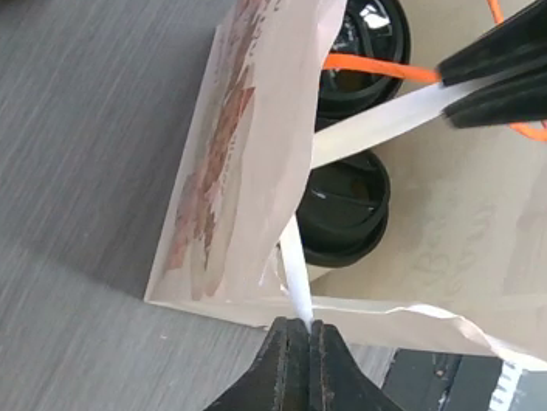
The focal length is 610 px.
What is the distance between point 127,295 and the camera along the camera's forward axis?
0.415 m

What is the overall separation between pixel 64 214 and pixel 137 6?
15.6 centimetres

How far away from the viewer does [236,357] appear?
0.435 meters

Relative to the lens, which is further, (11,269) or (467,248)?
(11,269)

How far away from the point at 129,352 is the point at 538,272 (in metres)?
0.275

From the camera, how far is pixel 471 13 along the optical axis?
0.335 m

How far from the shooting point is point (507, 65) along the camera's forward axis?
12.5 centimetres

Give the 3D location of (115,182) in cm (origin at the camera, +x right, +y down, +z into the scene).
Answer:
(-10.6, -1.5, 42.4)

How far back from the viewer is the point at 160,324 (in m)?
0.420

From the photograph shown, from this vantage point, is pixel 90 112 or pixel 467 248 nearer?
pixel 467 248

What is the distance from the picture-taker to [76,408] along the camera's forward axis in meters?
0.393

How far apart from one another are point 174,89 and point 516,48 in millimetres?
351

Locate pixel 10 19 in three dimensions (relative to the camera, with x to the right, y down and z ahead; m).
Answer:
(-0.170, -0.119, 0.416)

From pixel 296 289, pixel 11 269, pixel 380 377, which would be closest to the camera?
pixel 296 289

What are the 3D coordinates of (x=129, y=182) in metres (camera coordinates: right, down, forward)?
(-0.098, -0.015, 0.427)

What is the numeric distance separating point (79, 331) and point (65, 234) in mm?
63

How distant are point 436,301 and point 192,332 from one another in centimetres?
19.3

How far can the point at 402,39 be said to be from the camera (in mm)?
341

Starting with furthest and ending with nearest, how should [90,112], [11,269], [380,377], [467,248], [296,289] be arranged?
1. [380,377]
2. [90,112]
3. [11,269]
4. [467,248]
5. [296,289]

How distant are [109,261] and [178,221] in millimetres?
65

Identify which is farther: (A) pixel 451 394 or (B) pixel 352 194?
(A) pixel 451 394

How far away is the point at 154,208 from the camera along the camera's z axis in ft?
1.412

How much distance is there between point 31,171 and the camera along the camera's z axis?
406 mm
